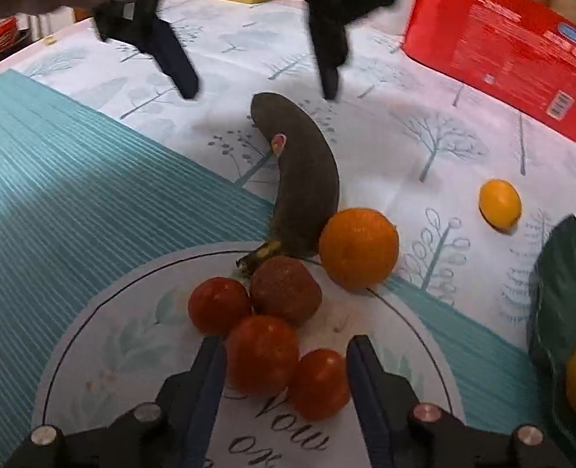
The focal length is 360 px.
depth at the point at (315, 97): 303 mm
lens-to-point at (48, 0) distance: 83 mm
the point at (412, 437) z distance from camera: 63 mm
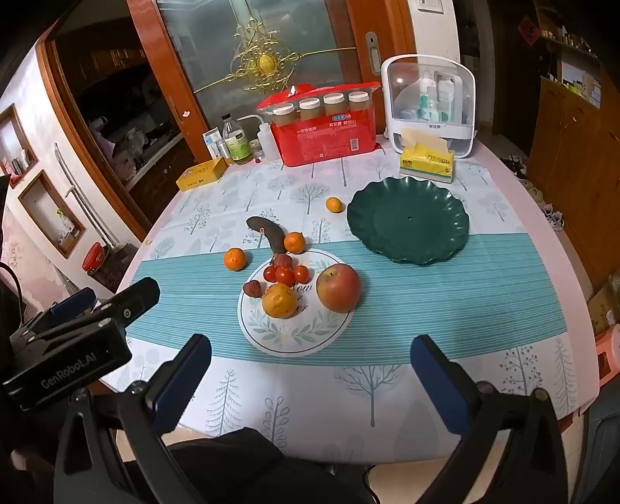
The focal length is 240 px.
depth at the point at (111, 226): 1187 mm
lens-to-point at (143, 290) distance: 117 mm
the point at (229, 73) z distance from camera: 593 mm
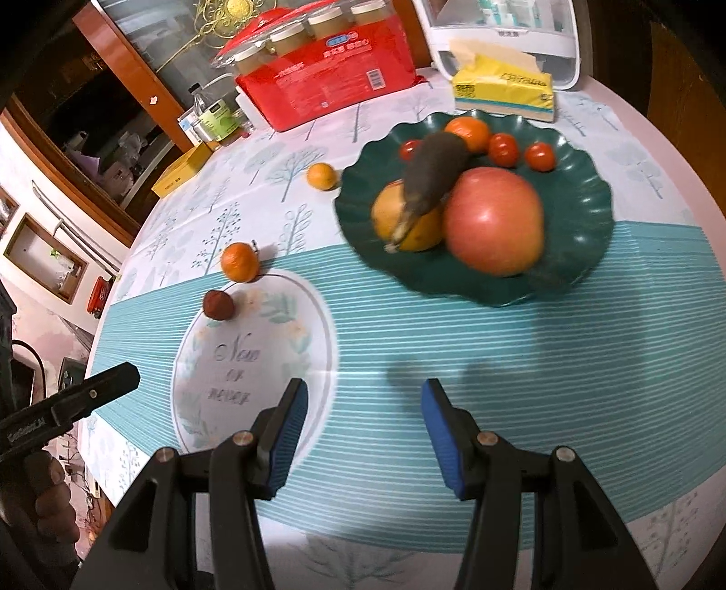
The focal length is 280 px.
depth at the point at (216, 302): 227 mm
lens-to-point at (150, 296) distance: 345 mm
the point at (357, 116) z distance from camera: 358 mm
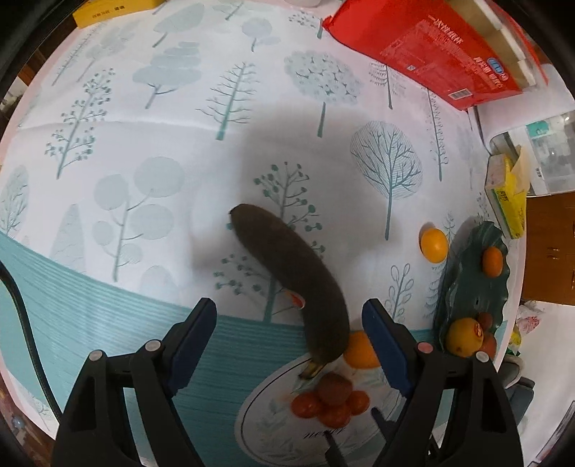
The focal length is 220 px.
depth at the point at (336, 397): 150 mm
lens-to-point at (385, 232) distance: 193 mm
the point at (171, 252) z distance from camera: 147 mm
